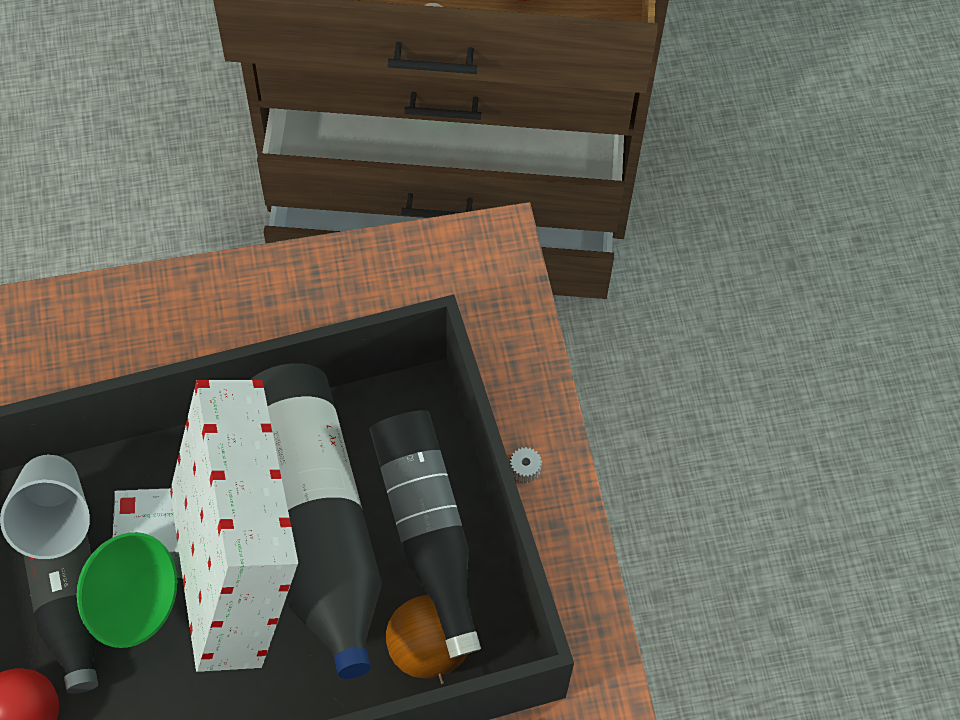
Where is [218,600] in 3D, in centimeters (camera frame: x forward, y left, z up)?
(141.5, 22.4, -20.6)

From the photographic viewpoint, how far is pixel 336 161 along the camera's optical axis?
237.5 centimetres

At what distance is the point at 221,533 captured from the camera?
55.16 inches

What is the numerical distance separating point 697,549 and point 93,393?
3.580 feet

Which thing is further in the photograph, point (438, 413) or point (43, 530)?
point (438, 413)

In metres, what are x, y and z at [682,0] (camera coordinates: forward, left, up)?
(2.880, -0.353, 0.627)

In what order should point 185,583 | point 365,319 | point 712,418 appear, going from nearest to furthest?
point 185,583 < point 365,319 < point 712,418

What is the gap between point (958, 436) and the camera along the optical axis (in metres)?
2.513

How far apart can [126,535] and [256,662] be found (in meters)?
0.176

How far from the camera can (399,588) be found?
1.660 meters

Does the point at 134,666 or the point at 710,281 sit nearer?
the point at 134,666

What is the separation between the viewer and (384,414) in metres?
1.747

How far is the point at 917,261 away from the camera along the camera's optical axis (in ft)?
8.698

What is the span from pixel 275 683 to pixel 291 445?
9.56 inches

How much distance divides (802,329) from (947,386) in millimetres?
237

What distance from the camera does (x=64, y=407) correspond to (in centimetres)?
163.0

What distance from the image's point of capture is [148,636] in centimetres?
157.7
